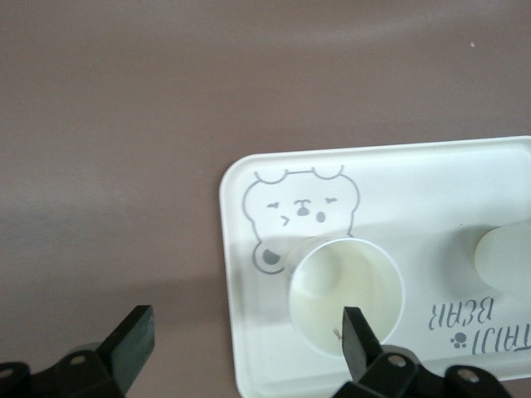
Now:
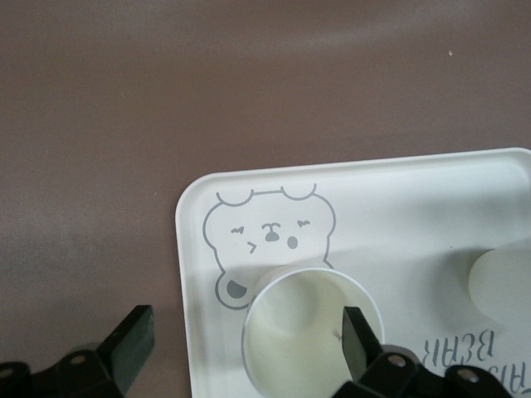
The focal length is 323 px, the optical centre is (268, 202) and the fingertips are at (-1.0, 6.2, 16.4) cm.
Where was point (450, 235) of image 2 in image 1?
[460, 214]
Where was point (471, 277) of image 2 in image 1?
[477, 251]
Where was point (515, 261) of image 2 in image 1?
[518, 238]
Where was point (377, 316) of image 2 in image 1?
[400, 281]
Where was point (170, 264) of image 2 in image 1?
[215, 233]
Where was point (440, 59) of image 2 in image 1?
[461, 50]
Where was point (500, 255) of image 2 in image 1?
[505, 233]
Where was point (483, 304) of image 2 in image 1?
[486, 275]
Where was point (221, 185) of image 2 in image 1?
[259, 165]
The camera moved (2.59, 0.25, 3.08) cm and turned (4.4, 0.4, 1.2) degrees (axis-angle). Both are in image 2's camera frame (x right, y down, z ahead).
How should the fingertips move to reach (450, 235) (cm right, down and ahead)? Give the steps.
Same point in image 1: (460, 214)
Lens distortion: small
With the camera's turn undone = (460, 214) rotated by (-4.4, -0.4, -1.2) degrees = (458, 235)
Disparity in x = 458 − 450 = 8 px, too small to triangulate
Estimated depth ≈ 26.3 cm
Right of the camera ≈ 15.0 cm
Down from the camera ≈ 2.7 cm
Offset = (right, down, depth) − fingertips = (15.0, 2.7, 26.3) − (-1.0, 6.2, 16.4) = (16.0, -3.5, 9.9) cm
Between the fingers? no
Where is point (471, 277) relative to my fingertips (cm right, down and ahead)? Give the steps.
Same point in image 1: (477, 251)
Lens distortion: small
With the camera's turn undone = (477, 251) rotated by (-4.4, -0.4, -1.2) degrees = (478, 272)
Disparity in x = 478 − 471 = 7 px, too small to triangulate
Estimated depth ≈ 26.0 cm
Right of the camera ≈ 16.6 cm
Down from the camera ≈ 6.1 cm
Offset = (right, down, depth) − fingertips = (16.6, 6.1, 26.0) − (-1.0, 6.2, 16.4) = (17.6, -0.1, 9.6) cm
Between the fingers? no
